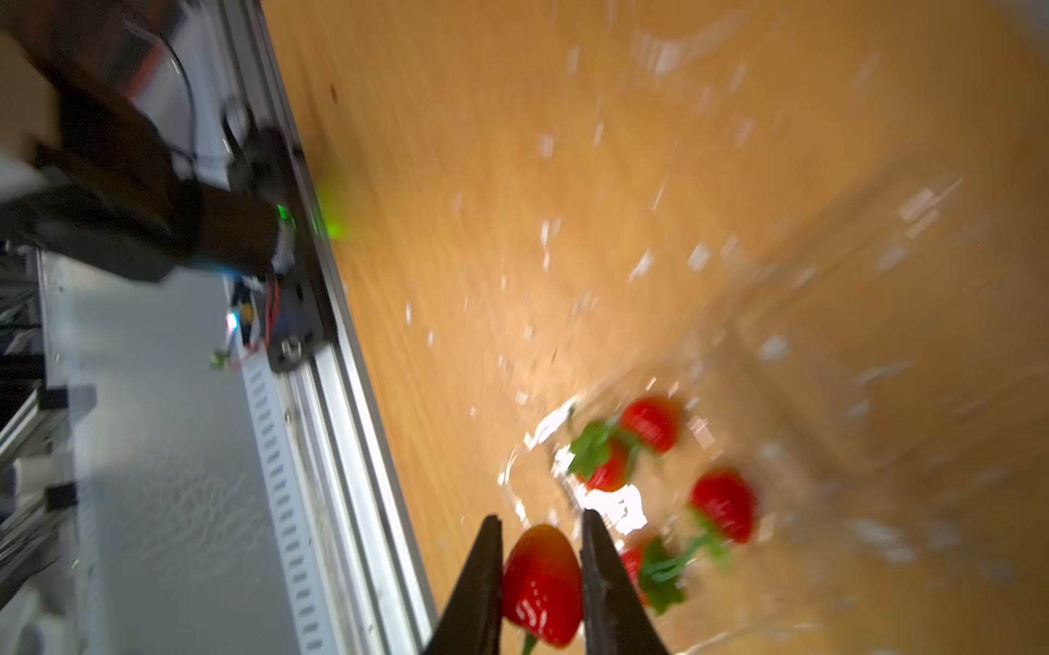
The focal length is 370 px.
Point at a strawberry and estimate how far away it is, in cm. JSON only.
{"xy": [650, 419], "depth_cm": 16.8}
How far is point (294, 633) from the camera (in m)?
0.28
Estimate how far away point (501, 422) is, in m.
0.21
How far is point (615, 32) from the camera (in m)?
0.19
